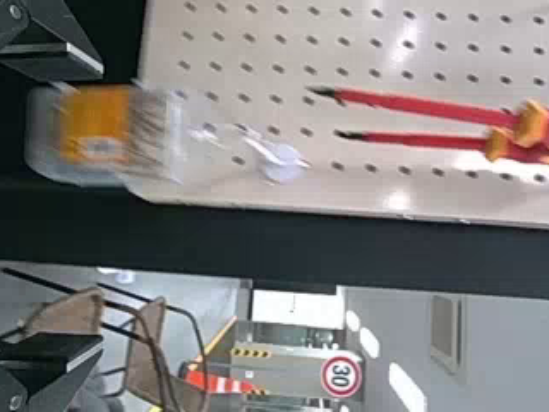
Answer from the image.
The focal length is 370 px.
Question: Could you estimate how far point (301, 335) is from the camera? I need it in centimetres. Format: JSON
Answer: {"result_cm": 425}

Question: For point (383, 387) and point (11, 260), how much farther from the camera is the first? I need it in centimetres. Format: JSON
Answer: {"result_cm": 357}

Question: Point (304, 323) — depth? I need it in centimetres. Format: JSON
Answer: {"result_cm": 426}

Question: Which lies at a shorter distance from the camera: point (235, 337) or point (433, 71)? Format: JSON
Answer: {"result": "point (433, 71)"}

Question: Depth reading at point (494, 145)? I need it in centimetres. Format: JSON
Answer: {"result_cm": 25}

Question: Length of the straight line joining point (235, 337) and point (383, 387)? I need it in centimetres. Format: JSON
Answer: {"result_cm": 170}

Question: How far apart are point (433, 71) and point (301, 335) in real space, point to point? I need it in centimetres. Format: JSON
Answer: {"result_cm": 424}

